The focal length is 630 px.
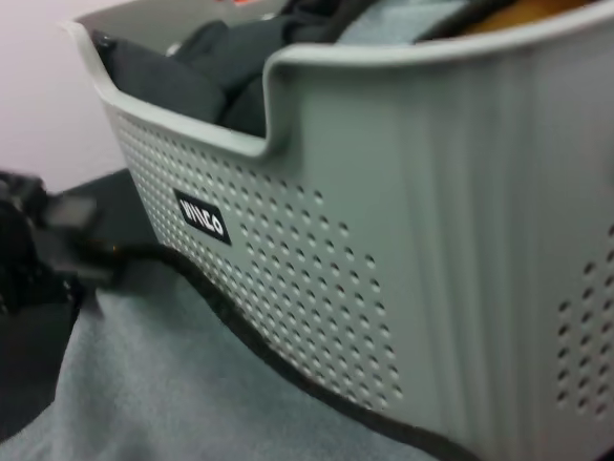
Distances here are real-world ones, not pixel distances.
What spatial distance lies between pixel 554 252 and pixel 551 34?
70 millimetres

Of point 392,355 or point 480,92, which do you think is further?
point 392,355

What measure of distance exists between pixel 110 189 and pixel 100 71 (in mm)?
331

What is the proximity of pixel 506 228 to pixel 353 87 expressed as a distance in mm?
61

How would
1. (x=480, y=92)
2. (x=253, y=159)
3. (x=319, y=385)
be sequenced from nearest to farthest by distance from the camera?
(x=480, y=92) → (x=253, y=159) → (x=319, y=385)

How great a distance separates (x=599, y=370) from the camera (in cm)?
23.8

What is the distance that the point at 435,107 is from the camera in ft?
0.559

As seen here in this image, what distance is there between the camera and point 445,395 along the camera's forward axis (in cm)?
23.2

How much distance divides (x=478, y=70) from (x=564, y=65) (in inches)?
0.93

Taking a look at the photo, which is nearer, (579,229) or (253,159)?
(579,229)

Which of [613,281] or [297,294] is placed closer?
[613,281]

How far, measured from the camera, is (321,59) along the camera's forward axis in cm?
18.2

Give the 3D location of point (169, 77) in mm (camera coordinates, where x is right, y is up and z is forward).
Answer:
(-73, 81, 339)

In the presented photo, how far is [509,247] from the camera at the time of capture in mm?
191

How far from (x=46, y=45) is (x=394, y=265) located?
1.829 feet

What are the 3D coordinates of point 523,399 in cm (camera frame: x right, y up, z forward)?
(7.6, -5.9, 22.4)

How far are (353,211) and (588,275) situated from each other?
8.0cm

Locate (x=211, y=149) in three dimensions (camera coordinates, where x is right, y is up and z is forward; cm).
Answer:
(-4.1, 3.5, 27.4)

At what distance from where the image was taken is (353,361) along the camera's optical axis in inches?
10.75

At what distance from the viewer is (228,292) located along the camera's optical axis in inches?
13.80

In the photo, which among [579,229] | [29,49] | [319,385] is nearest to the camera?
[579,229]

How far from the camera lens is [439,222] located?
0.629 feet

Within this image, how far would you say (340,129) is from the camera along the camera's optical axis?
19.7 cm
